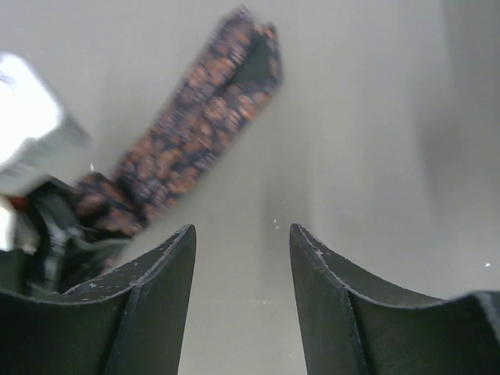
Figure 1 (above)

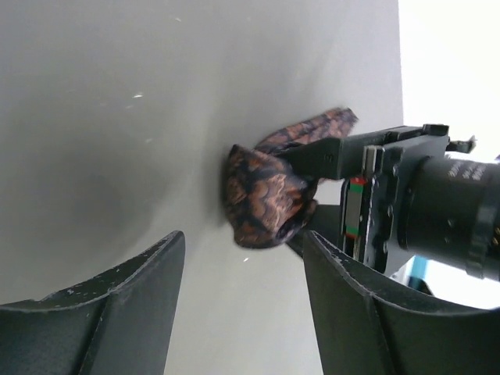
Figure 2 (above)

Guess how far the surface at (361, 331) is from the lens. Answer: 7.2cm
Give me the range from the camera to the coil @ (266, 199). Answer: 17.0cm
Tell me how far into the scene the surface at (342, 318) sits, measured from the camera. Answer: 8.6cm
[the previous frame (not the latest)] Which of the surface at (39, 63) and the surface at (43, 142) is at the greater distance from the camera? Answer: The surface at (39, 63)
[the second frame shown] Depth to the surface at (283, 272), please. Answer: 30.4cm
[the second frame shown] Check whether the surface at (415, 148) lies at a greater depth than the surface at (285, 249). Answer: No
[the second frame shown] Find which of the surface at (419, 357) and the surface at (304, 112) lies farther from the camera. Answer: The surface at (304, 112)
